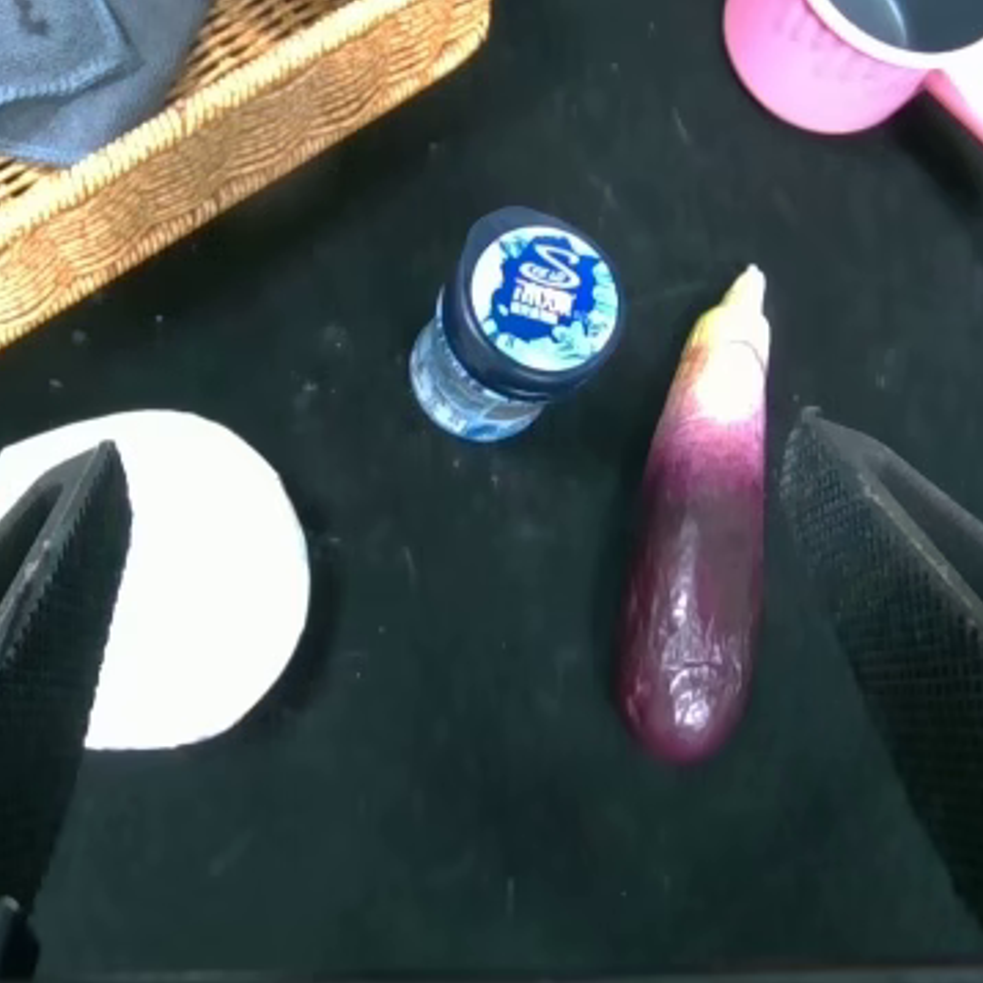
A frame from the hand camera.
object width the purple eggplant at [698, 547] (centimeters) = 3.6
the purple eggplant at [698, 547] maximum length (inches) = 6.3
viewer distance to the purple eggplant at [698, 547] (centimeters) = 26.9
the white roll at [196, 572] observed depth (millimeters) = 269
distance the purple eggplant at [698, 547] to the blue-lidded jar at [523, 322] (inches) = 3.7
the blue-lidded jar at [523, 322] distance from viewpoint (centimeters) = 22.8
